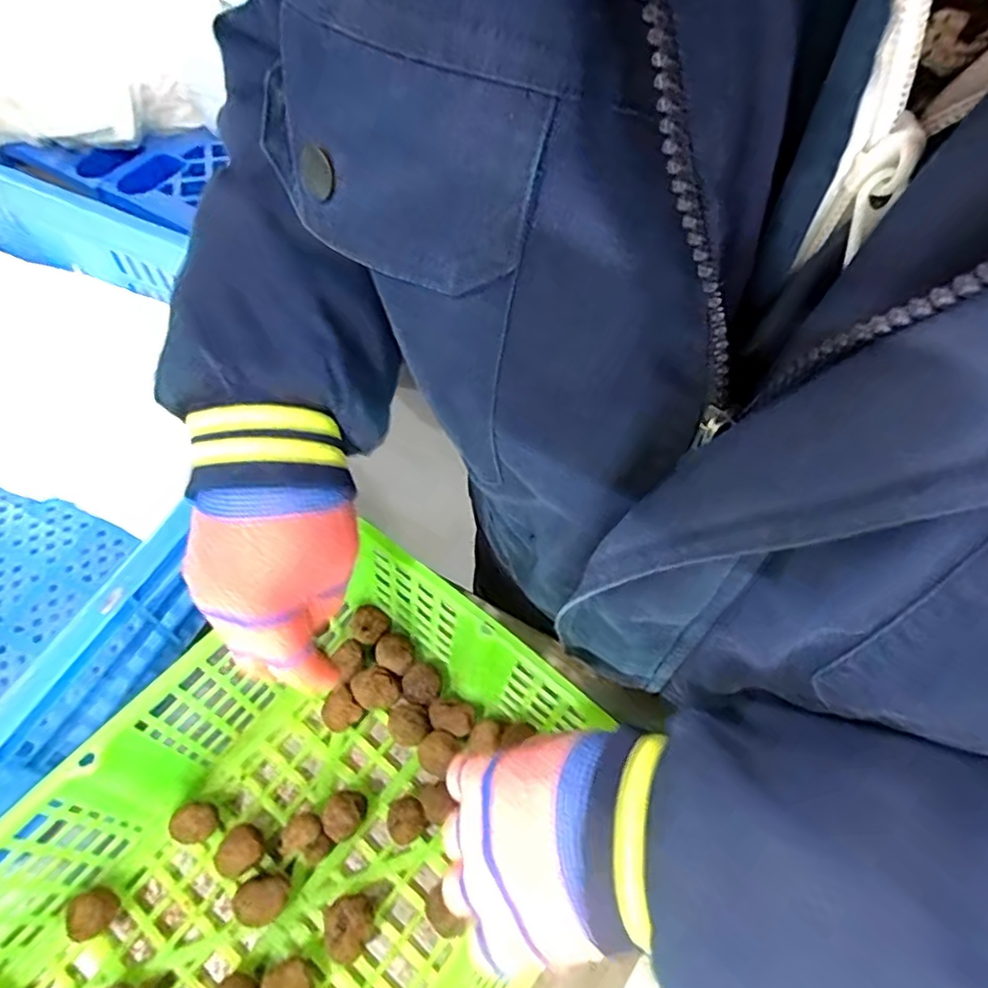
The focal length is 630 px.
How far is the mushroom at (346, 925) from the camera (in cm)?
33.3
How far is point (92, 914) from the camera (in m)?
0.32
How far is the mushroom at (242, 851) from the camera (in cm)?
35.1
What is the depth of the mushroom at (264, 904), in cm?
33.5
